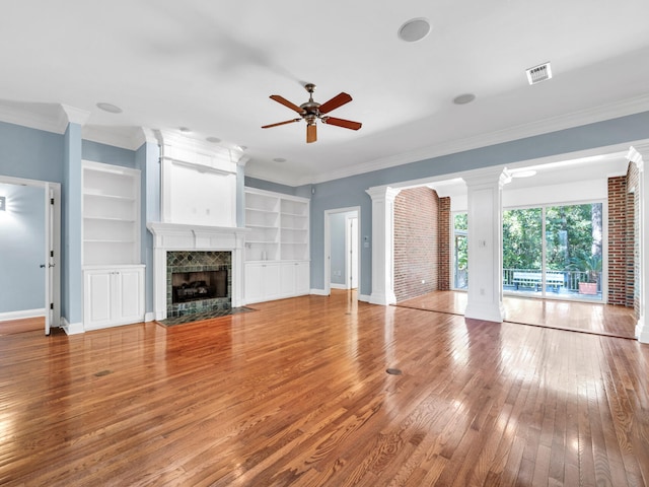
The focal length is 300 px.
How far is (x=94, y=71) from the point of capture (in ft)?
10.5

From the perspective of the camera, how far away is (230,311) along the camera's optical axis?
18.2ft

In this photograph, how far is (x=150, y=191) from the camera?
494 centimetres

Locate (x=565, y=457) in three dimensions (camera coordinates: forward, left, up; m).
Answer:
(1.70, -1.36, -1.20)

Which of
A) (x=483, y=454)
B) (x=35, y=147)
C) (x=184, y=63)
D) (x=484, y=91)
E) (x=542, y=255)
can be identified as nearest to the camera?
(x=483, y=454)

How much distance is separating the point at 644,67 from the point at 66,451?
5.87m

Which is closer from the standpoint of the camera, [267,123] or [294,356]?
[294,356]

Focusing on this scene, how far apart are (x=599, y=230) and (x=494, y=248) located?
3537 mm

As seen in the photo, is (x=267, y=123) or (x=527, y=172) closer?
(x=267, y=123)

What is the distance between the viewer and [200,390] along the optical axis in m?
2.51

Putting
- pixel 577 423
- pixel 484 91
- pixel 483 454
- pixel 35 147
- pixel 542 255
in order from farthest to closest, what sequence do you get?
pixel 542 255 → pixel 35 147 → pixel 484 91 → pixel 577 423 → pixel 483 454

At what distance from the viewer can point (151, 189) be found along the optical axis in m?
4.95

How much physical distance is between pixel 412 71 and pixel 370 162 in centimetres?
337

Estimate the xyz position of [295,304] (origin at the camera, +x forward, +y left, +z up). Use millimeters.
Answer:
(6324, 606, -1286)

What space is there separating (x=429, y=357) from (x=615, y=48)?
349cm

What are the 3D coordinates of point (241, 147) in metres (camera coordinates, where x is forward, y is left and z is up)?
(5.65, 1.55, 1.79)

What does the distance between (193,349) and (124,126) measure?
11.7ft

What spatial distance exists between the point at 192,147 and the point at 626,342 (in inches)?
272

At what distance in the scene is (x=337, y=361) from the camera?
3.13 meters

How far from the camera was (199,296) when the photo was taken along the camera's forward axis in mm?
5746

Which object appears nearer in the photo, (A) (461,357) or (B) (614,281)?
(A) (461,357)

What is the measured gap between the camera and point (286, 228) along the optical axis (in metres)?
7.48

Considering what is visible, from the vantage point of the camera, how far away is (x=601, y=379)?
271cm
